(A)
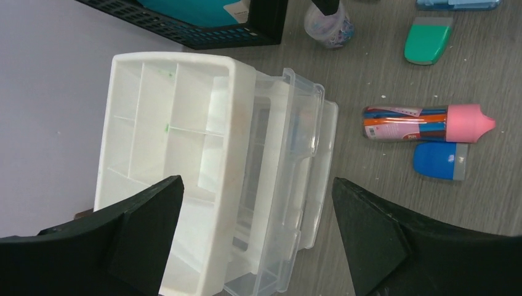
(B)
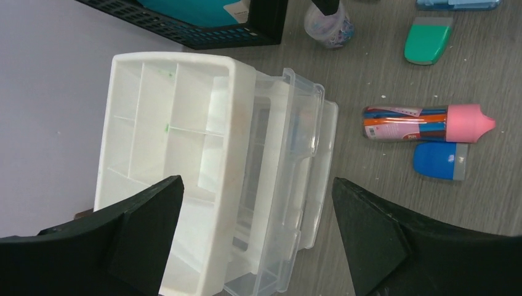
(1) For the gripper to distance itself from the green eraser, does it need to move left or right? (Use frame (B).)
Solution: left
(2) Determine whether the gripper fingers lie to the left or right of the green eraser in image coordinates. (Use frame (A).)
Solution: left
